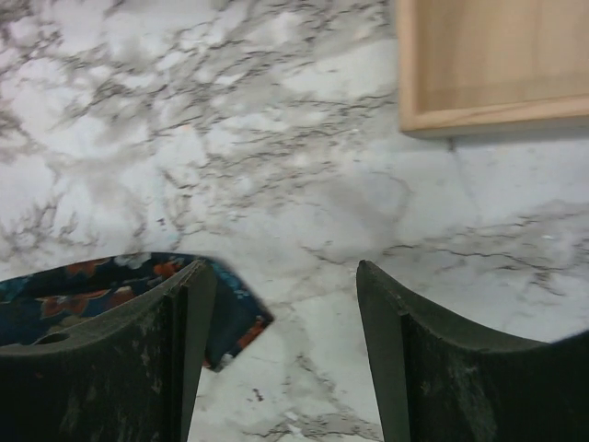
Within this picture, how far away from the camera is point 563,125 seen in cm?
13.1

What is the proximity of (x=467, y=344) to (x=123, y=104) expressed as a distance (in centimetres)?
26.9

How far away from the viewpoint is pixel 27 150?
1.024ft

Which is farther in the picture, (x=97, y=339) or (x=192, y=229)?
(x=192, y=229)

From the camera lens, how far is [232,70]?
0.708 ft

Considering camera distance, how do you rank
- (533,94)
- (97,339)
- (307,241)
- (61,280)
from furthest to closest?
(61,280) → (307,241) → (533,94) → (97,339)

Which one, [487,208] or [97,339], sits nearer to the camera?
[97,339]

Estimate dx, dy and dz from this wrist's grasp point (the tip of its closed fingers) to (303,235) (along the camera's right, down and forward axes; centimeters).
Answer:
(0.9, -1.3, 6.2)

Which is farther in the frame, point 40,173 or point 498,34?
point 40,173

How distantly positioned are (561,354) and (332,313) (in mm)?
178

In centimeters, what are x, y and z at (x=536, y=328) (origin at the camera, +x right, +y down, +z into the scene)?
(11.2, 4.9, 16.8)

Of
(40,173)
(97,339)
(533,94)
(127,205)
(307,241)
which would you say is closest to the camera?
(97,339)

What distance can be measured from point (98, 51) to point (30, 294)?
0.574 feet

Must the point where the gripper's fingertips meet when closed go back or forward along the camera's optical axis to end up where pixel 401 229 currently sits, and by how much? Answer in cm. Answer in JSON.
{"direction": "forward", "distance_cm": 3.8}

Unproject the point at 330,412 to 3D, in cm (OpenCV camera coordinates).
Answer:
(2.1, 11.6, 22.1)

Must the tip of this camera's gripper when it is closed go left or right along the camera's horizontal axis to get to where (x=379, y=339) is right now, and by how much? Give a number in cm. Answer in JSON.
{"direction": "right", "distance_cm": 3.0}

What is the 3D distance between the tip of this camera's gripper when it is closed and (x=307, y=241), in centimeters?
6.4

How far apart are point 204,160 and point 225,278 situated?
7.8 cm

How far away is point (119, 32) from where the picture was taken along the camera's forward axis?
0.249 m

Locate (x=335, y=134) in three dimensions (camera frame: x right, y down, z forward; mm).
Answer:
(21, -48, 195)

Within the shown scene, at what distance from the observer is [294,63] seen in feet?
0.654

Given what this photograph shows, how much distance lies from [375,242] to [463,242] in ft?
0.143

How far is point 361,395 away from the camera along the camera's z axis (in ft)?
0.691

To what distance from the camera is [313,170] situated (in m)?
0.203

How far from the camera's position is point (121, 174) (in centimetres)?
26.8

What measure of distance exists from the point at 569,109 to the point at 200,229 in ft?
0.669

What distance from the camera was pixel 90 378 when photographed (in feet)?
0.205
